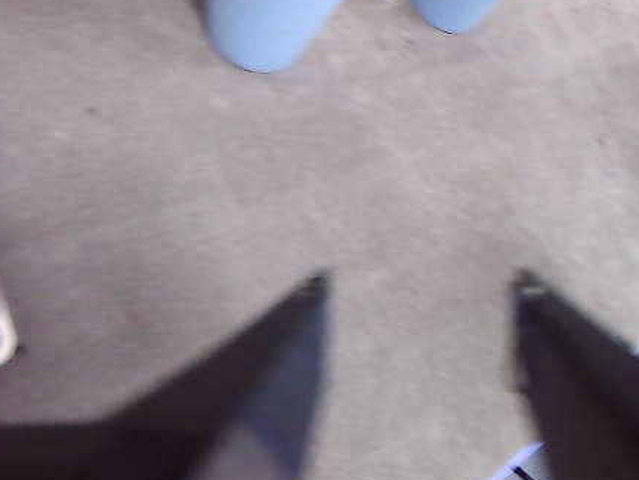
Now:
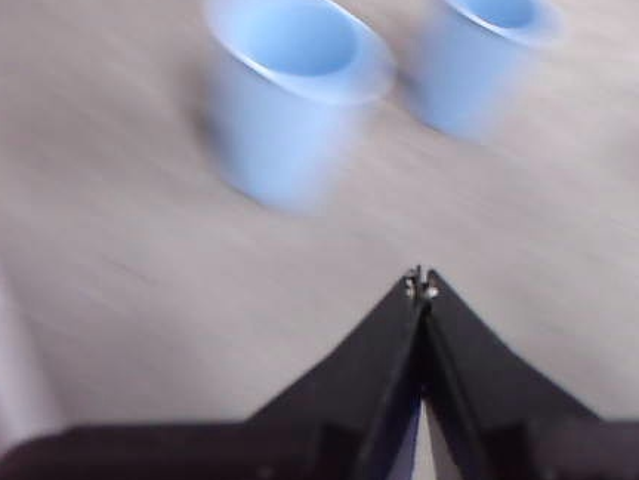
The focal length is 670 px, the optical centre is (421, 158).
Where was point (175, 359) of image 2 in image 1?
[151, 213]
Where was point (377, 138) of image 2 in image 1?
[378, 29]
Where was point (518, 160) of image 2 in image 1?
[517, 72]
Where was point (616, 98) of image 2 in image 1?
[623, 25]
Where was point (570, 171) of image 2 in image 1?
[567, 90]
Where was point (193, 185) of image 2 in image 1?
[183, 47]
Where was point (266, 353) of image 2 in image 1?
[244, 220]
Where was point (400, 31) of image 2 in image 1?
out of view
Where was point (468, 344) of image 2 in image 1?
on the gripper
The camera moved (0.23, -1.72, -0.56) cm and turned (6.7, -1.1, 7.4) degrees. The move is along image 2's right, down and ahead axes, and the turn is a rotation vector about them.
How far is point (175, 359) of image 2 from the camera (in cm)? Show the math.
Match in image 1: (151, 213)
Lens distortion: small
Corrected for the turn = (151, 213) rotated by (-6.7, 1.1, -7.4) degrees = (175, 326)
Disparity in y = 326 - 359 = -33 px
Pixels from centre = 326 - 158 = 168 px
Depth = (focal length * move down - pixels from centre * move ahead) / disparity = (670 * (-1.72) - 168 * (-0.56)) / (-33) = (-1152.4 - (-94.08)) / (-33) = -1058.32 / (-33) = 32.1 cm
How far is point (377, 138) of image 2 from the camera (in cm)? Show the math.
Match in image 1: (378, 29)
Lens distortion: small
Corrected for the turn = (378, 29) rotated by (-6.7, 1.1, -7.4) degrees = (380, 114)
Disparity in y = 114 - 138 = -24 px
Pixels from centre = 114 - 158 = -44 px
Depth = (focal length * move down - pixels from centre * move ahead) / disparity = (670 * (-1.72) - (-44) * (-0.56)) / (-24) = (-1152.4 - 24.64) / (-24) = -1177.04 / (-24) = 49.0 cm
